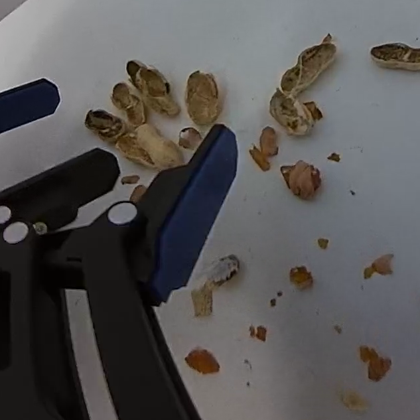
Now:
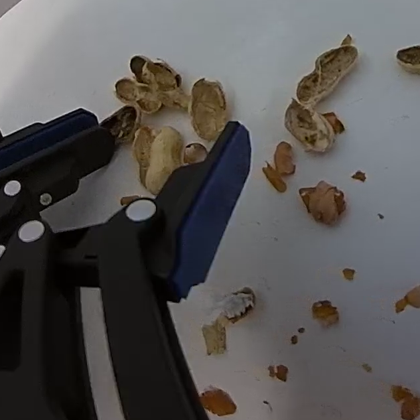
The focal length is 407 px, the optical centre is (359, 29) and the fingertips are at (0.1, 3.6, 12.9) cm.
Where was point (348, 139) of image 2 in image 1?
[325, 125]
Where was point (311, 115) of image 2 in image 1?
[293, 103]
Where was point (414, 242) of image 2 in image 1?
[382, 216]
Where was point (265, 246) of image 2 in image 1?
[250, 219]
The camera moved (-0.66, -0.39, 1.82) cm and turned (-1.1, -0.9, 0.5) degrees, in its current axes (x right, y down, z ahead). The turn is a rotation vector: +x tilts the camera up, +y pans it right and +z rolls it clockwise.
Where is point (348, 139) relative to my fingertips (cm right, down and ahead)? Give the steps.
Match in image 1: (325, 125)
Lens distortion: small
Without the rotation = (325, 125) rotated by (1.1, 0.9, -0.5) degrees = (332, 117)
Disparity in y = 117 - 139 = -22 px
Pixels from centre = 117 - 29 = 88 px
Depth = (focal length * move down - pixels from centre * move ahead) / disparity = (407 * (-0.39) - 88 * 1.82) / (-22) = (-158.73 - 160.16) / (-22) = -318.89 / (-22) = 14.5 cm
Right of the camera = (x - centre x) * depth / focal length = (348 - 359) * 14.5 / 407 = -0.4 cm
Down from the camera = (y - centre y) * depth / focal length = (139 - 29) * 14.5 / 407 = 3.9 cm
From the fingertips = (right, down, depth) - fingertips = (-0.4, 3.9, 14.5) - (0.1, 3.6, 12.9) = (-0.5, 0.3, 1.6) cm
Would the fingertips close on that exact spot? maybe
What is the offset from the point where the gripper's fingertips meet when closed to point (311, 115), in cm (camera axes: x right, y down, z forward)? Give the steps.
Match in image 1: (293, 103)
Lens distortion: small
Without the rotation = (293, 103) rotated by (1.1, 0.9, -0.5) degrees = (300, 95)
Disparity in y = 95 - 115 = -20 px
Pixels from centre = 95 - 29 = 66 px
Depth = (focal length * move down - pixels from centre * move ahead) / disparity = (407 * (-0.39) - 66 * 1.82) / (-20) = (-158.73 - 120.12) / (-20) = -278.85 / (-20) = 13.9 cm
Right of the camera = (x - centre x) * depth / focal length = (311 - 359) * 13.9 / 407 = -1.6 cm
Down from the camera = (y - centre y) * depth / focal length = (115 - 29) * 13.9 / 407 = 2.9 cm
From the fingertips = (right, down, depth) - fingertips = (-1.6, 2.9, 13.9) - (0.1, 3.6, 12.9) = (-1.7, -0.7, 1.0) cm
Would the fingertips close on that exact spot? maybe
